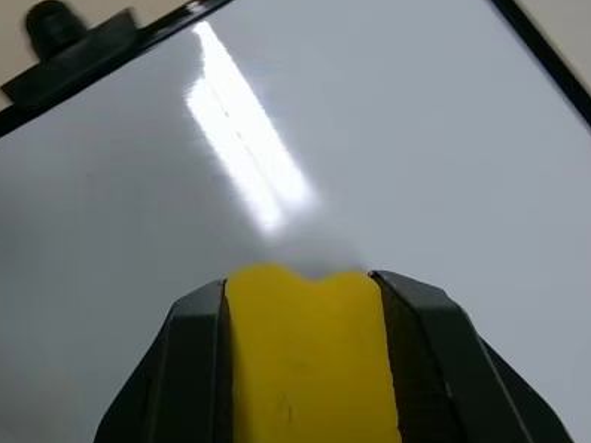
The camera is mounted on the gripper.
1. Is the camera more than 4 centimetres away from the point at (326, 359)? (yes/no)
yes
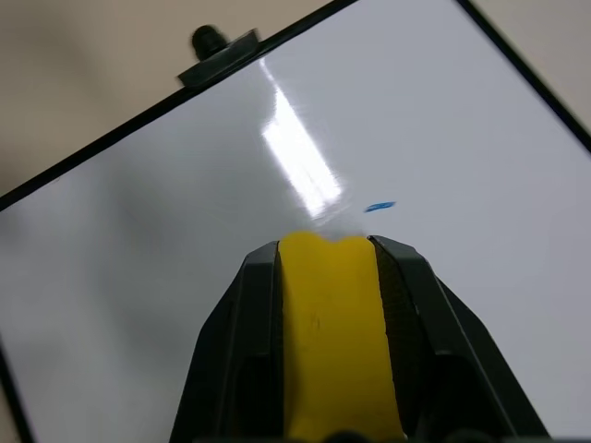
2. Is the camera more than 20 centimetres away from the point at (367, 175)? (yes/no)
no
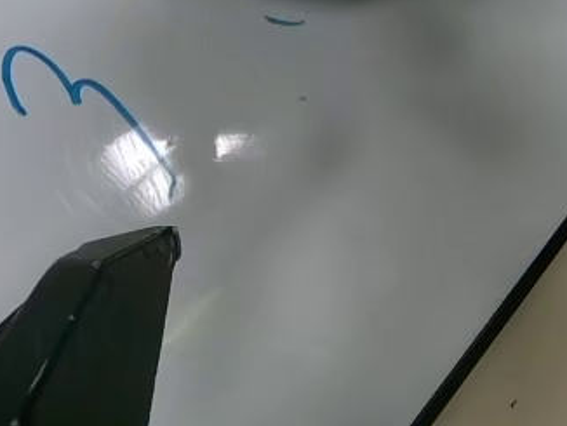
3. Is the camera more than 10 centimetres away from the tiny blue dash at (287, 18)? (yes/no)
yes
